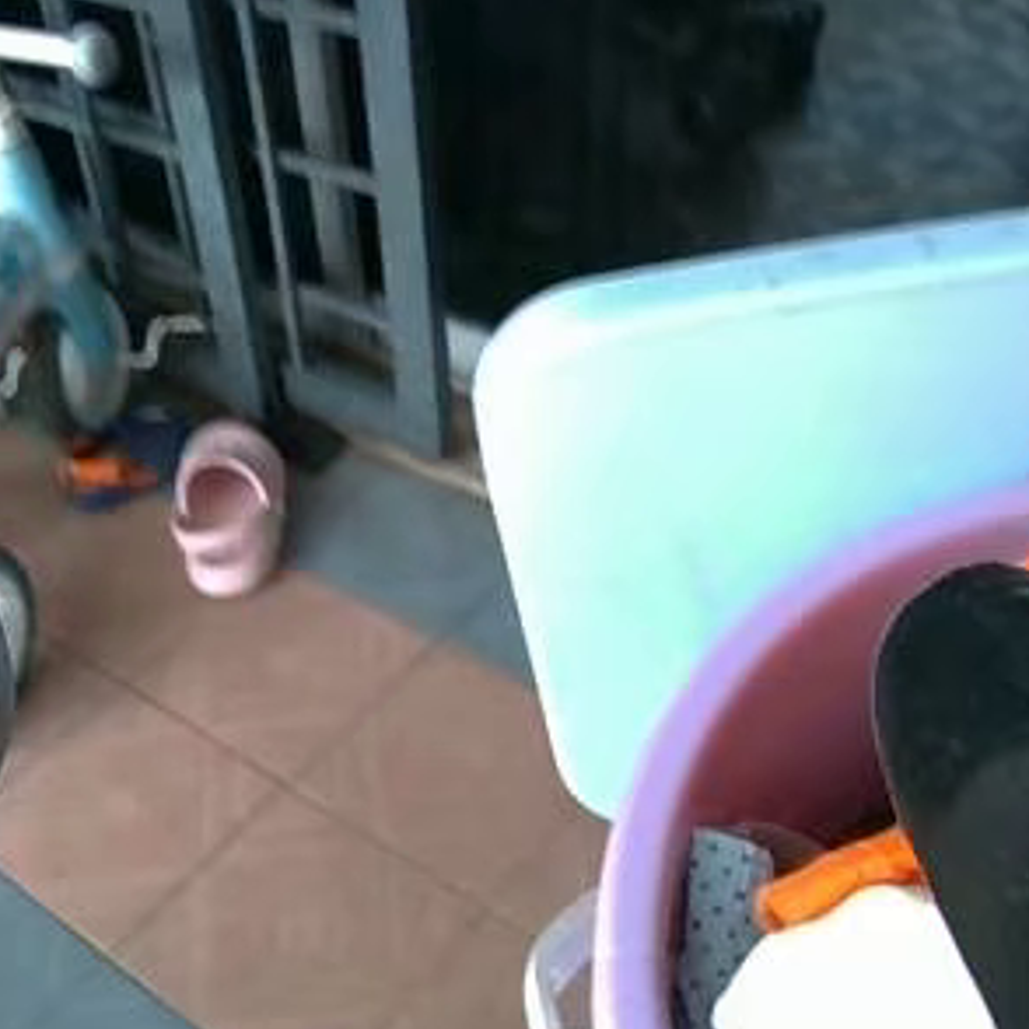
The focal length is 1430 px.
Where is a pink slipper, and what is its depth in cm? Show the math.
Location: (232, 467)
Opposite edges: (222, 597), (235, 423)
Apparent size = sqrt((235 - 222)^2 + (597 - 423)^2) = 174 px
True size ≈ 15.9 cm
Distance from the camera = focal length * true size / apparent size = 1430 * 15.9 / 174 = 130.7 cm
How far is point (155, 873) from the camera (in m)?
1.047
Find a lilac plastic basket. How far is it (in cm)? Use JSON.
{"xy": [768, 729], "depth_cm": 34.8}
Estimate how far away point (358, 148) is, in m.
1.173
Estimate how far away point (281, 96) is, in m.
1.193
